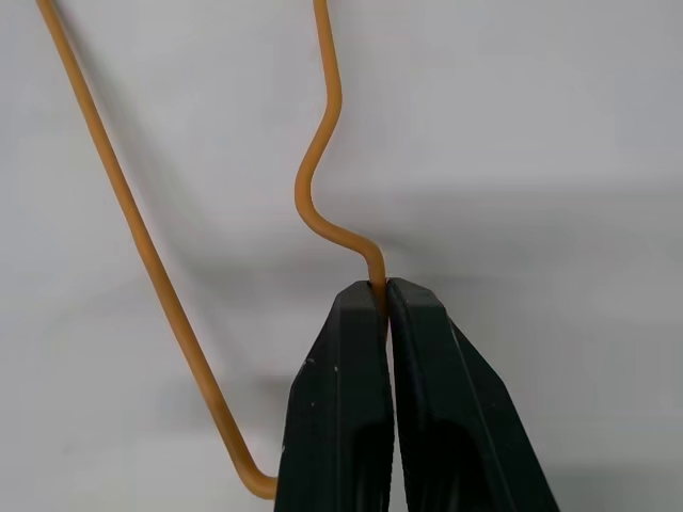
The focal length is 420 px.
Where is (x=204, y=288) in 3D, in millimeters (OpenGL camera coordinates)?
(-40, -10, -128)

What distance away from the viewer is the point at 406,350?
7.1 cm

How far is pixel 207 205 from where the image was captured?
13.4 cm

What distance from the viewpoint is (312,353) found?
0.231ft

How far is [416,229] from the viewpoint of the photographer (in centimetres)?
12.8

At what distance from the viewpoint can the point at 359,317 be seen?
0.247 ft

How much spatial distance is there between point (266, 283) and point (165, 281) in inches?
1.16

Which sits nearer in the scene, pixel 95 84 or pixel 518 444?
pixel 518 444

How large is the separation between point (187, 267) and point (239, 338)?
0.028 metres

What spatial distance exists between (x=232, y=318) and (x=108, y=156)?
0.066 m

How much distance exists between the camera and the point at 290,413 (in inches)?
2.48

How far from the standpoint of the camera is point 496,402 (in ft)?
0.209

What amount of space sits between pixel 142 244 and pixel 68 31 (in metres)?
0.083

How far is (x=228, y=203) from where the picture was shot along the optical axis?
0.134 meters

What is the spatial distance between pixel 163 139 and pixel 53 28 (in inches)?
2.06

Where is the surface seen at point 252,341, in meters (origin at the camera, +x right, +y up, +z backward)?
(-0.025, -0.026, -0.125)

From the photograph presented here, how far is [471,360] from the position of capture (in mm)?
69

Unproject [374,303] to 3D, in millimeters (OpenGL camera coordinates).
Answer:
(7, -9, -81)

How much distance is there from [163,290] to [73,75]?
0.080 meters
